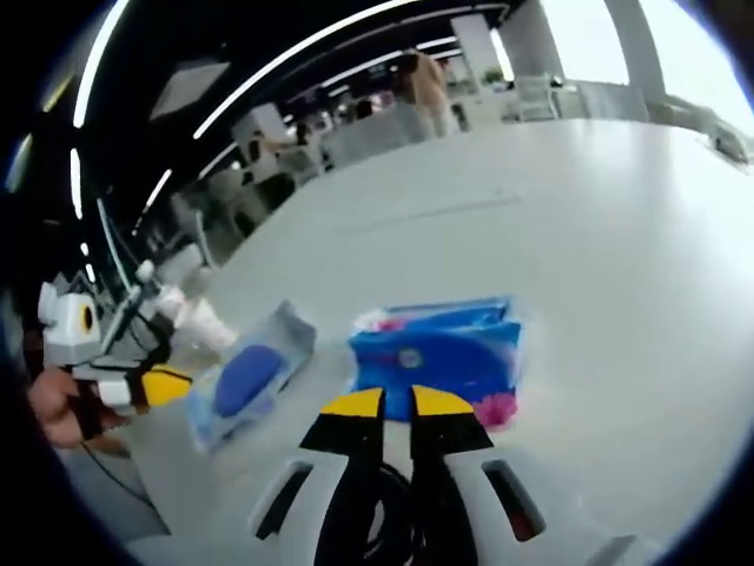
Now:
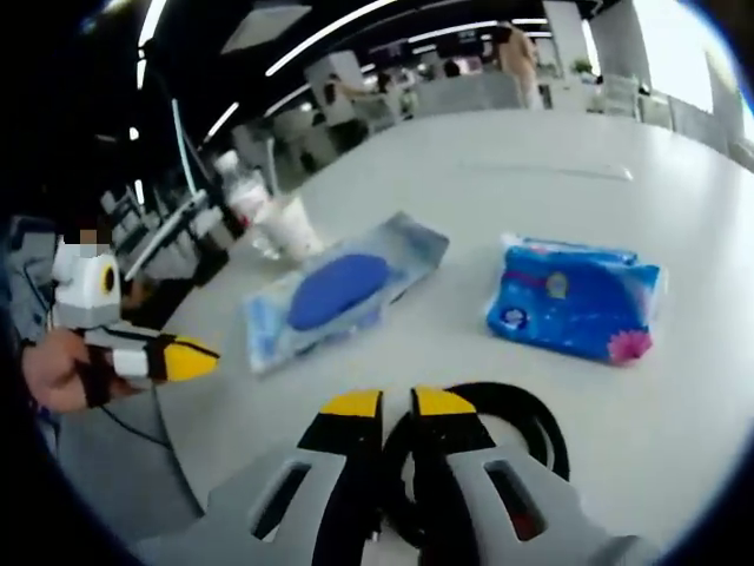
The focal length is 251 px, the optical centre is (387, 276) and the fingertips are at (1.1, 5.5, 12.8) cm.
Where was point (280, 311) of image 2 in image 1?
[208, 402]
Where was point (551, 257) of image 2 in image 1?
[396, 335]
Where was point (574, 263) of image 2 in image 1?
[420, 337]
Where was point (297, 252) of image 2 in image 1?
[214, 345]
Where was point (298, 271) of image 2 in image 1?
[218, 364]
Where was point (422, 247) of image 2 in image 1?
[298, 336]
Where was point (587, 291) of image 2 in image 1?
[443, 361]
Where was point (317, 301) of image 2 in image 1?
[232, 391]
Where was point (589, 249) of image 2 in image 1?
[454, 307]
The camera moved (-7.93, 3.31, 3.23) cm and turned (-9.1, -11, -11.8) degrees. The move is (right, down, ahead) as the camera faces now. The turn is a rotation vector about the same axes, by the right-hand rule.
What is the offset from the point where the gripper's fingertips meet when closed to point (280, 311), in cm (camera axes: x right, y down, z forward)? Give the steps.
Same point in image 1: (208, 402)
Lens distortion: too large to triangulate
Depth by eye ≈ 24.1 cm
Right of the camera ≈ -11.1 cm
Down from the camera ≈ 3.6 cm
Offset = (right, down, depth) - fingertips = (-11.1, 3.6, 24.1) - (1.1, 5.5, 12.8) = (-12.2, -1.9, 11.3) cm
Would the fingertips close on that exact spot? no
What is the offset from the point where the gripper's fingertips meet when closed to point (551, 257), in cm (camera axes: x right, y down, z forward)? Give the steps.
Same point in image 1: (396, 335)
Lens distortion: too large to triangulate
Depth by eye ≈ 15.1 cm
Right of the camera ≈ 11.7 cm
Down from the camera ≈ -1.4 cm
Offset = (right, down, depth) - fingertips = (11.7, -1.4, 15.1) - (1.1, 5.5, 12.8) = (10.6, -6.9, 2.3) cm
Would the fingertips close on that exact spot? no
